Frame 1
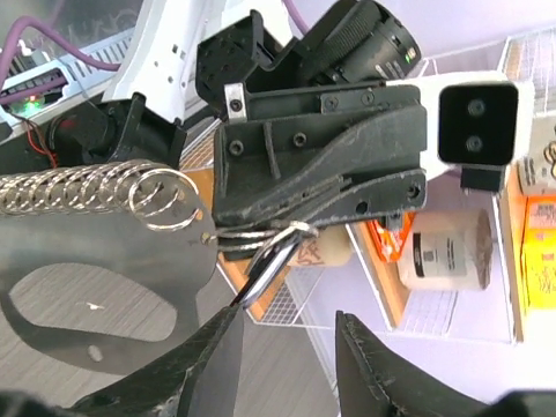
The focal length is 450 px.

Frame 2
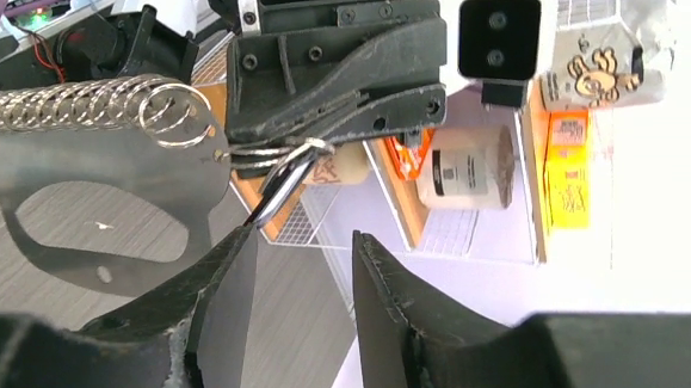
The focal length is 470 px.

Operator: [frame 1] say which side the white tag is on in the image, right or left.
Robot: right
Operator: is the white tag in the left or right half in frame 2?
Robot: right
